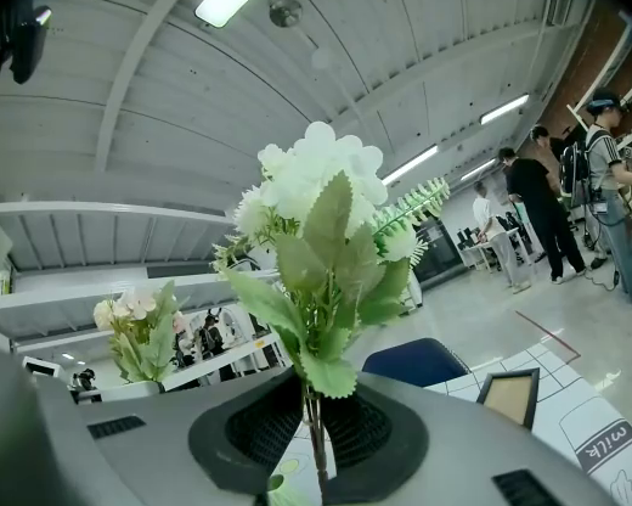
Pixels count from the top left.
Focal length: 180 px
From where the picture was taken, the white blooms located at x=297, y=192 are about 0.10 m away.
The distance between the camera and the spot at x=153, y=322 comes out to 0.20 m.
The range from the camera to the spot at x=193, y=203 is 2.16 m.
